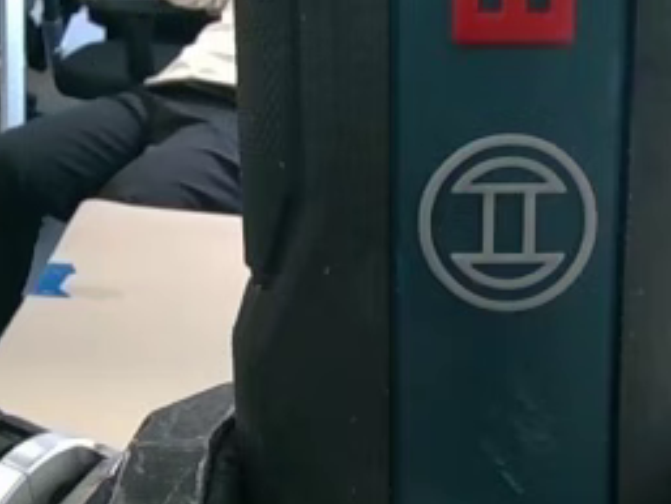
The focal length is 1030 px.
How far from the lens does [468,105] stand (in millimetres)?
65

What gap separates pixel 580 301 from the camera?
6.7 centimetres

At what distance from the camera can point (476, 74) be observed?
0.213 feet

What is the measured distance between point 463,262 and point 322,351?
12 mm

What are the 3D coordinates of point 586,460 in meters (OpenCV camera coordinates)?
(0.018, 0.015, 0.070)

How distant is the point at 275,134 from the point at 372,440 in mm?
22

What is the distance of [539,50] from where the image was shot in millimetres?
65

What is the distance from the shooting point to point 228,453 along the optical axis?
7.7cm

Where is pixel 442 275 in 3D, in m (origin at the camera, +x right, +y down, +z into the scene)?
(0.007, 0.002, 0.067)

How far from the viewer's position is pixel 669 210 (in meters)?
0.068

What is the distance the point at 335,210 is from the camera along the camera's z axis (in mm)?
68

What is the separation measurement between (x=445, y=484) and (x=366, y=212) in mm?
20

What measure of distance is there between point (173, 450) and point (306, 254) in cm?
1.8

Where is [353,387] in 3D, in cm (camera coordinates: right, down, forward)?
(0.1, 0.9, 7.0)

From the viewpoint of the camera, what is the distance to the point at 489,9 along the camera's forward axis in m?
0.065

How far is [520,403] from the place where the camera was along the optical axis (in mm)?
68
